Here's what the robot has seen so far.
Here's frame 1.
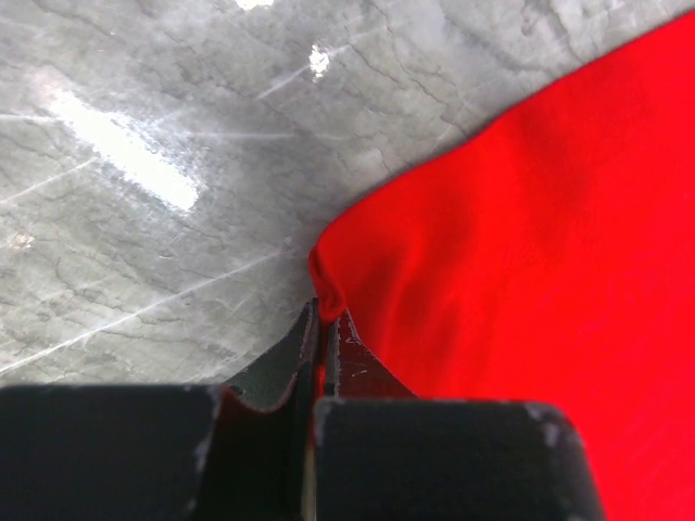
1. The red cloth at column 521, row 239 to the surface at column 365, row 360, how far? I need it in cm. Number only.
10.4
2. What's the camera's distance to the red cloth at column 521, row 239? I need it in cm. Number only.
16.8
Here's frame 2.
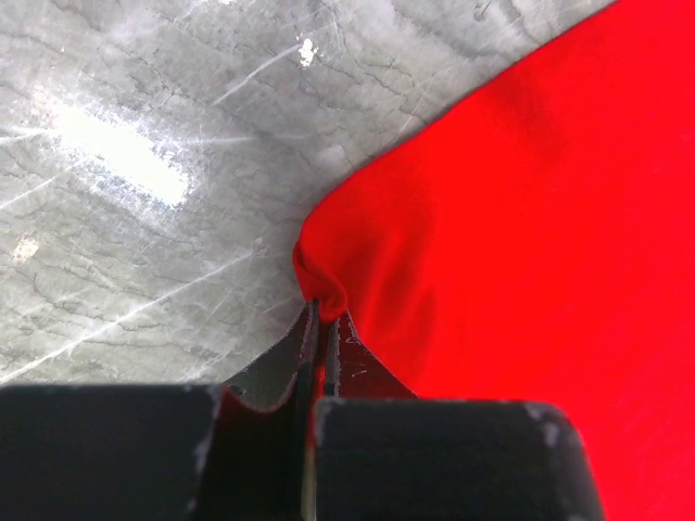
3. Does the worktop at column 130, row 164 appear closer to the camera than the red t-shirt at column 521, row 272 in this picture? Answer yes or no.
yes
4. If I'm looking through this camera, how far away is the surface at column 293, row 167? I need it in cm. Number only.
14.2
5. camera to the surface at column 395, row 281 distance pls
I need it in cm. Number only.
16.4
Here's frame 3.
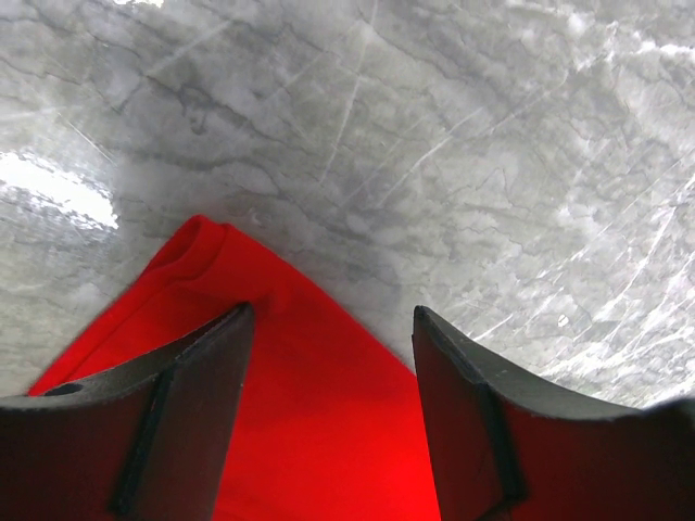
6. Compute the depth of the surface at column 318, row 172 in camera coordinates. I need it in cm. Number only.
13.9
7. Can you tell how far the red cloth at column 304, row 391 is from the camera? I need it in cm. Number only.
18.5
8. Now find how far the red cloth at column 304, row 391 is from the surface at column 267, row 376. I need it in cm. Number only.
1.9
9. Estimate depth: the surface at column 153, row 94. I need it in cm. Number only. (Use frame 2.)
12.4
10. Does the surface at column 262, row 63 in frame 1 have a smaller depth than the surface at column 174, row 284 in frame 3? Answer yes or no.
yes
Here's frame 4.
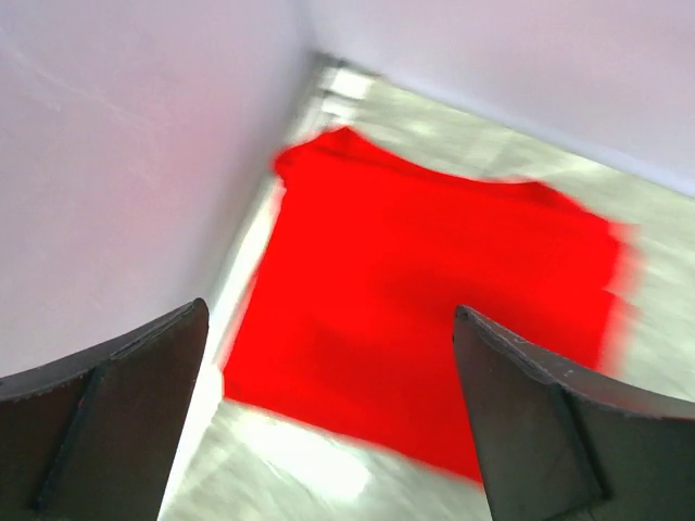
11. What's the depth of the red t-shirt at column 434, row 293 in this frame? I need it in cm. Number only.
32.0
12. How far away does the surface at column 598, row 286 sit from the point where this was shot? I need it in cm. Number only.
30.7
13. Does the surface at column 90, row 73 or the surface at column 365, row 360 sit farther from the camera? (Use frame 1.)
surface at column 90, row 73
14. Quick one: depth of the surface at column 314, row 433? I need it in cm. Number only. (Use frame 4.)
32.1
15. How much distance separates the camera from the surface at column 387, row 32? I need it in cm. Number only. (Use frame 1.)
12.6
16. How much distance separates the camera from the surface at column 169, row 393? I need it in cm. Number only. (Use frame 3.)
8.6
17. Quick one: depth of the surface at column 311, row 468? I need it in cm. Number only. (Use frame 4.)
31.8
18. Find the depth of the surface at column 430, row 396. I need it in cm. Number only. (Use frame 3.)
11.9
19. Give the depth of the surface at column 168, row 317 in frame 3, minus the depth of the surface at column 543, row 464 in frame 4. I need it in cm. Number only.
6.7
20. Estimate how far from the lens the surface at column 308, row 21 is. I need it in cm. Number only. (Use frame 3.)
12.0
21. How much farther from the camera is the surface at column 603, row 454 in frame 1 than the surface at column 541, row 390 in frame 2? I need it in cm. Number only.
3.2
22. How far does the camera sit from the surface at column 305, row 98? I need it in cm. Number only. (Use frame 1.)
13.0
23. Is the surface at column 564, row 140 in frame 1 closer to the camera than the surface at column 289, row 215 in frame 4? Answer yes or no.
yes
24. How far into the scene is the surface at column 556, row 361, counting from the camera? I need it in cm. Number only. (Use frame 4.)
9.4
